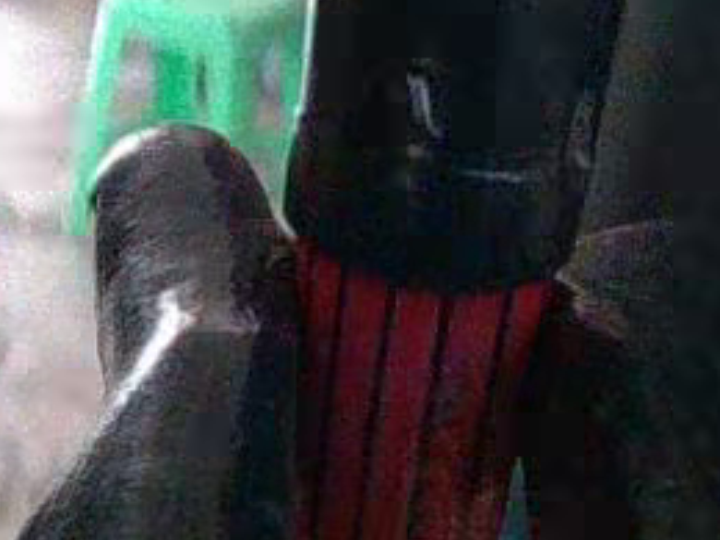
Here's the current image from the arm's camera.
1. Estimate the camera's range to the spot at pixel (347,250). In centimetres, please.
8.1
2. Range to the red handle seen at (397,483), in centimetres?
8.9
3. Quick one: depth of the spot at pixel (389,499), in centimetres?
9.0
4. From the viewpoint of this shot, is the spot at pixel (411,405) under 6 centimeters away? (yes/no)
No.
